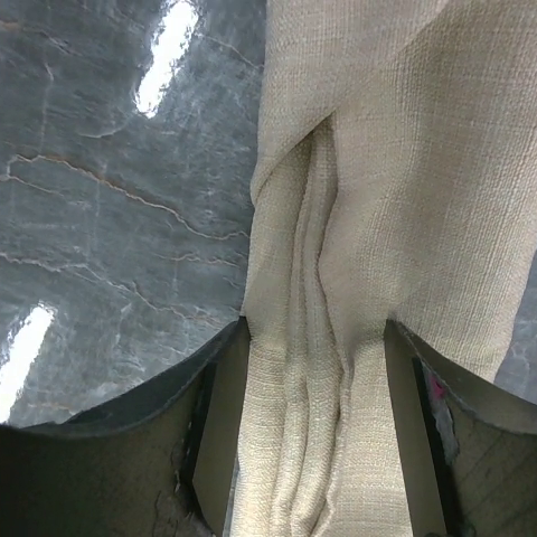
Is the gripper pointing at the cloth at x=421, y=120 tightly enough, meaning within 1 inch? no
